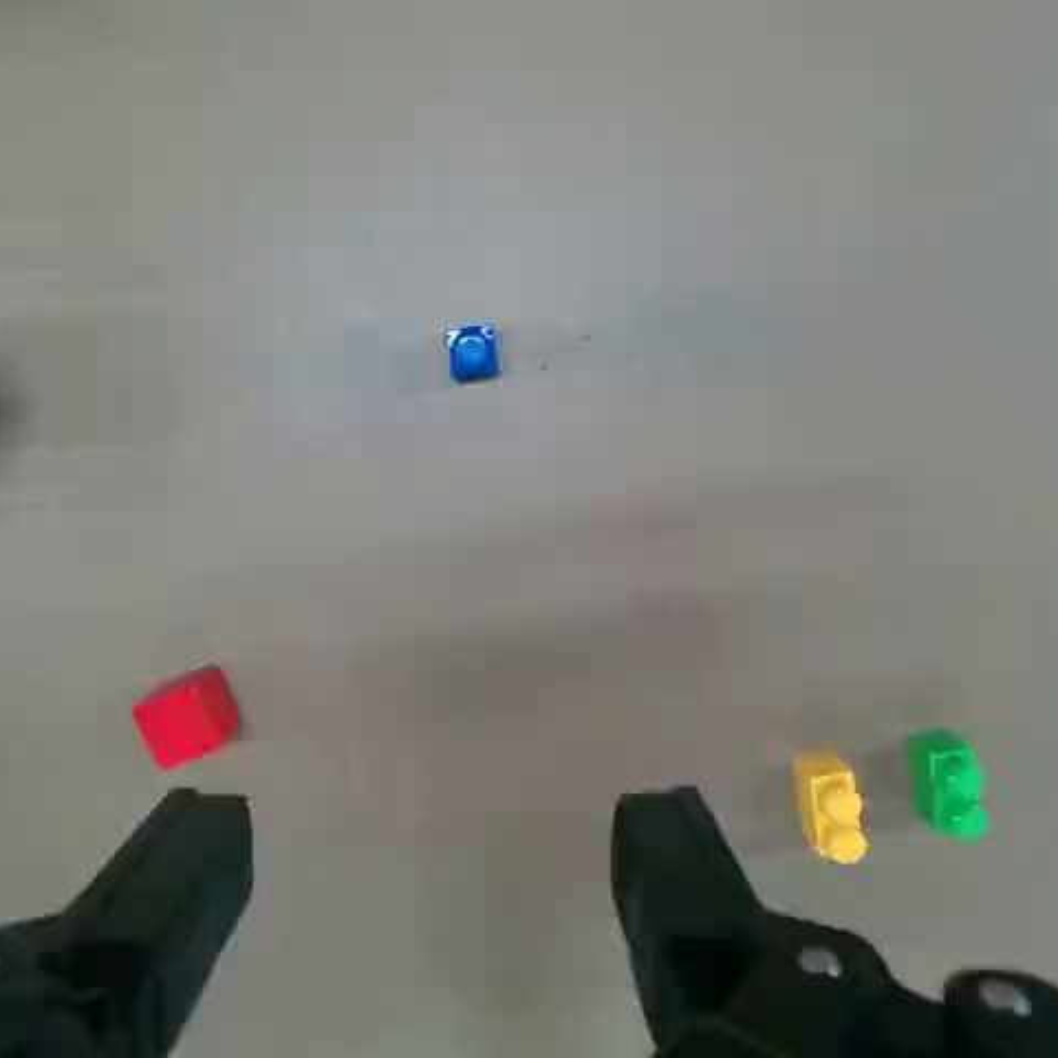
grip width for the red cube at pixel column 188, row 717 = 63mm
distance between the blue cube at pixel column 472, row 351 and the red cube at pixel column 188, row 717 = 309mm
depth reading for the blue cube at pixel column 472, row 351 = 540mm
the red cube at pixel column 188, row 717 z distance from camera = 573mm
